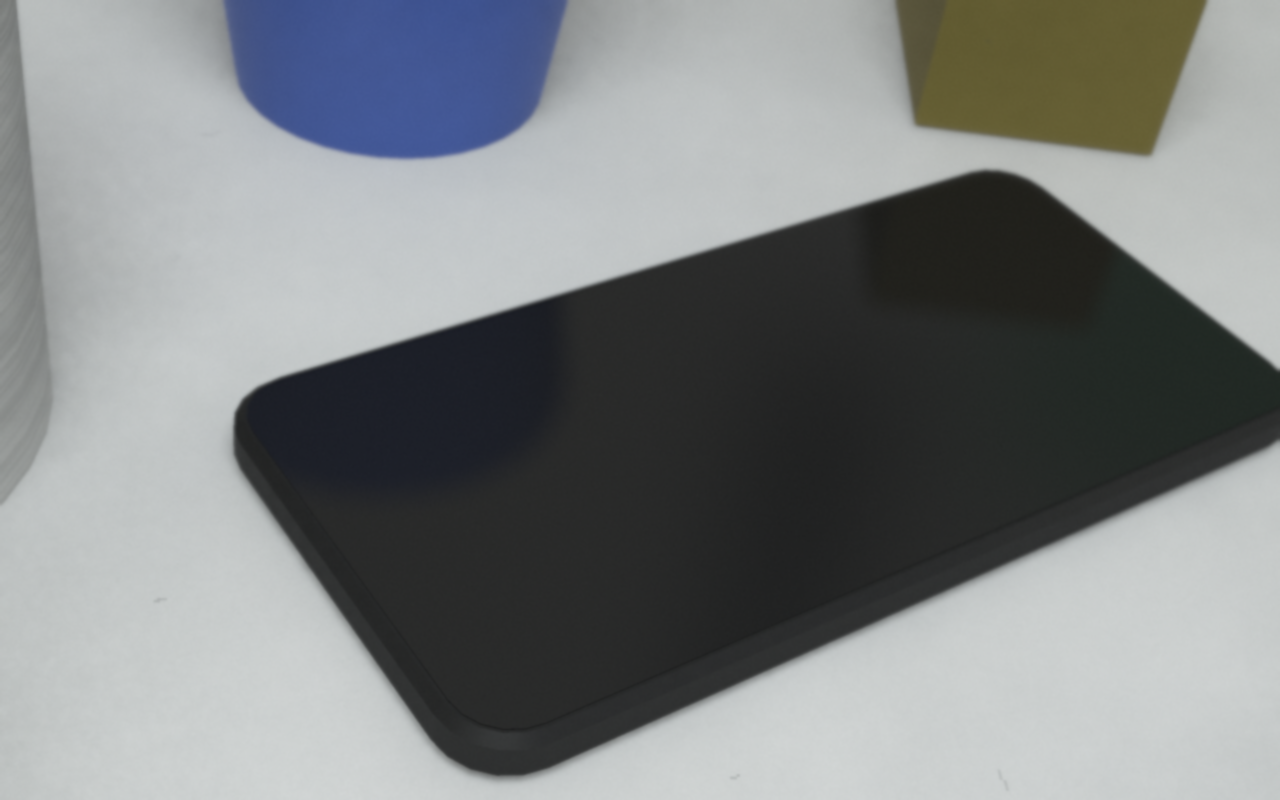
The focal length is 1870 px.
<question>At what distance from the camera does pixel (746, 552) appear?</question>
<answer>About 0.26m.</answer>
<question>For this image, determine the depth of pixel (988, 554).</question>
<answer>About 0.27m.</answer>
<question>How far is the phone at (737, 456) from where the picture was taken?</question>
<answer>About 0.28m.</answer>
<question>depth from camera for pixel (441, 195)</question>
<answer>About 0.33m.</answer>
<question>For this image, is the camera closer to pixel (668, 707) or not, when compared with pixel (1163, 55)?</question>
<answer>Yes.</answer>
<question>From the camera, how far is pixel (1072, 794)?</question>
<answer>About 0.25m.</answer>
